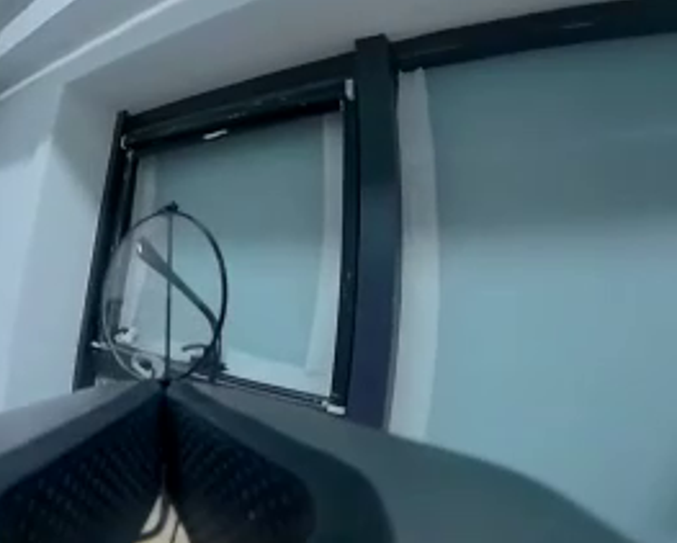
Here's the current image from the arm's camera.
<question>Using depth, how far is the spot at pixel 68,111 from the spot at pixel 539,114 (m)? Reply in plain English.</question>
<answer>The real-world distance between the spot at pixel 68,111 and the spot at pixel 539,114 is approximately 1.360 metres.</answer>
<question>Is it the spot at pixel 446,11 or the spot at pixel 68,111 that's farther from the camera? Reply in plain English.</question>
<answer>As for the spot at pixel 446,11 and the spot at pixel 68,111, the farther away is the spot at pixel 68,111.</answer>
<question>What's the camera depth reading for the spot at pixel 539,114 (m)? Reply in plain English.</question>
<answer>The depth of the spot at pixel 539,114 is 0.879 metres.</answer>
